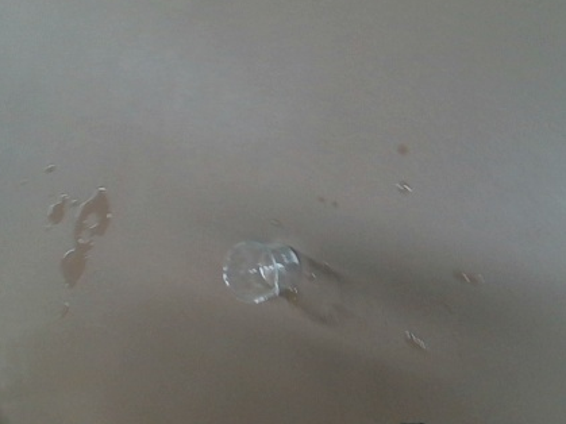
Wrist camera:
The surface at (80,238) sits 60 centimeters from the camera.
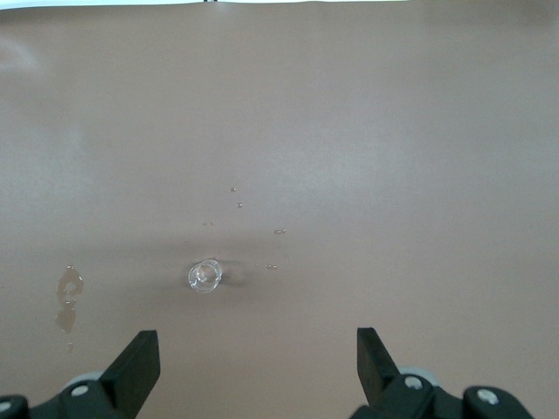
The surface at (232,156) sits 62 centimeters from the camera.
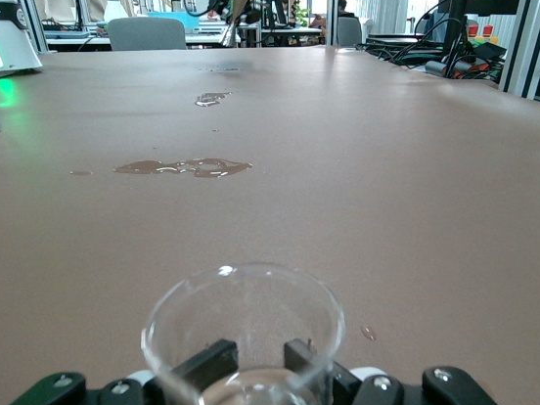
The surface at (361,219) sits 26 centimeters from the camera.
